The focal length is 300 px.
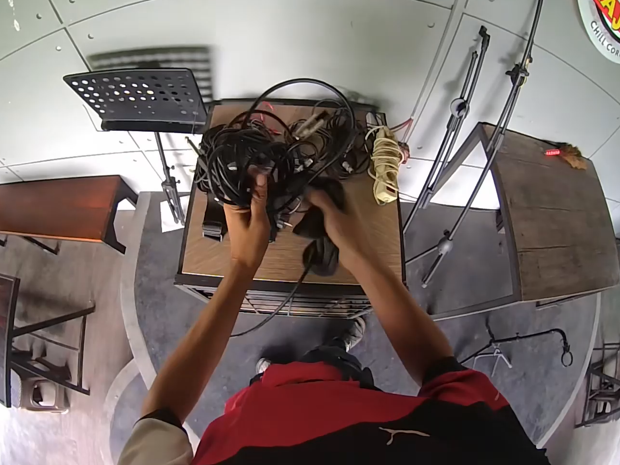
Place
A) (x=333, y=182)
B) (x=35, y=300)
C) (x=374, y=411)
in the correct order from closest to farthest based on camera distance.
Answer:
(x=374, y=411), (x=333, y=182), (x=35, y=300)

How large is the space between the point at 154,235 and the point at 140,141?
1.921ft

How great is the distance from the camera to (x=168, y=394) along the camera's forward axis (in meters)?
0.290

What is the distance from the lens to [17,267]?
1419mm

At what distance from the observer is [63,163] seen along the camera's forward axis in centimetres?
123.9

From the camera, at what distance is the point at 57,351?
4.473ft

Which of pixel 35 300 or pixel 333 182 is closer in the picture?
pixel 333 182

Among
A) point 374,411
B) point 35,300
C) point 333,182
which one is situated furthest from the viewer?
point 35,300

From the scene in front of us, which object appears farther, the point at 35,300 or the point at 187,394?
the point at 35,300

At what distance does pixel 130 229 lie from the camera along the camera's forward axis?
1503mm

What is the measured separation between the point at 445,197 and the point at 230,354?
135.8 centimetres

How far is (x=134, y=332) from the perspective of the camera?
1.268m

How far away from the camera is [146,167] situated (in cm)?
133.5

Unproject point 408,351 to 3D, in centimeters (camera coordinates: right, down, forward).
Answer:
(14.5, 16.5, 37.8)

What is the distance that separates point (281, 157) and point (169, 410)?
1.191 ft

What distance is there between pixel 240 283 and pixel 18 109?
4.630 feet

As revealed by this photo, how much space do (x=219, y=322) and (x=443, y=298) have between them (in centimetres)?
141.5

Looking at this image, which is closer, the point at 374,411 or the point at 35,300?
the point at 374,411

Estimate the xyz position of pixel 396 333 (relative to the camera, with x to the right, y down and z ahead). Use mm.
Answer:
(123, 138, 380)

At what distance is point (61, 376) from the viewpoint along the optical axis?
1.184 meters

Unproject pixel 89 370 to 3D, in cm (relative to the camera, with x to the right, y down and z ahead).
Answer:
(-135.0, 90.0, 133.4)

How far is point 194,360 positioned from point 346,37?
0.873 meters

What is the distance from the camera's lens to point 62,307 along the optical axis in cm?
146.4
